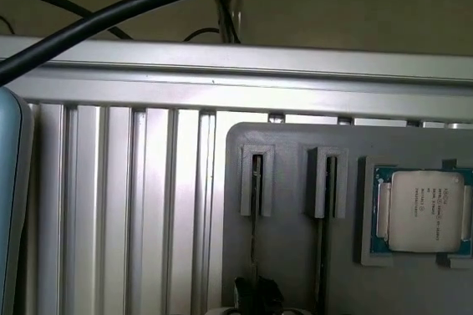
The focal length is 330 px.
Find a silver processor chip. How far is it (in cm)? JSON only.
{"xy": [424, 223], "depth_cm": 16.8}
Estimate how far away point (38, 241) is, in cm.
19.4
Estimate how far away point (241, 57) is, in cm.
18.7
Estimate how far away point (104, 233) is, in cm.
19.4
